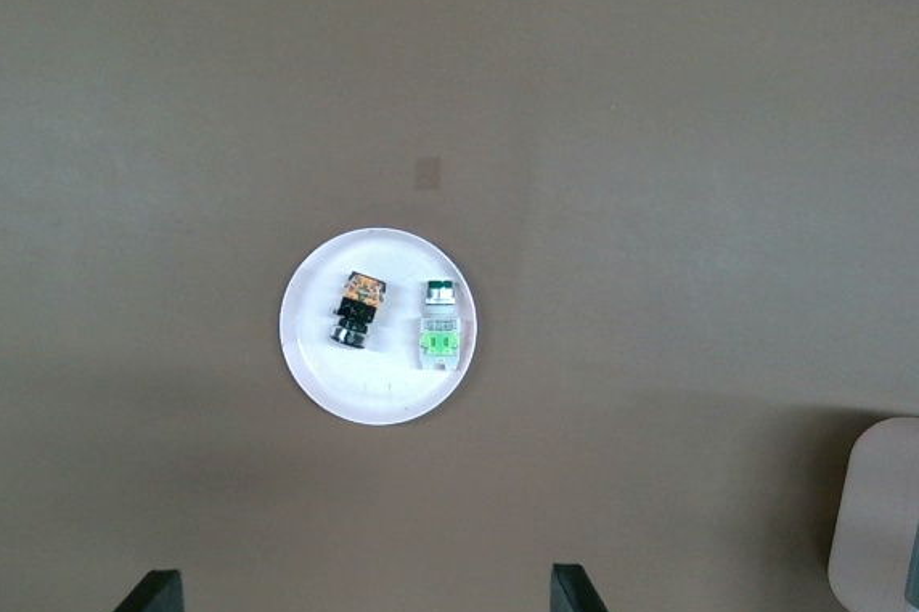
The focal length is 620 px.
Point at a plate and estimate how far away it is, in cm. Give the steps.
Location: (375, 386)
Edge pixels: (280, 326), (476, 326)
Size in pixels = 476 - 280 = 196 px
Actual size ≈ 18.6 cm
Distance from the camera = focal length · actual size / size in pixels = 620 · 18.6 / 196 = 58.8 cm
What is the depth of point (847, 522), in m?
0.561
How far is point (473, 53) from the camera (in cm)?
57.3
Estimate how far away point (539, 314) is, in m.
0.591
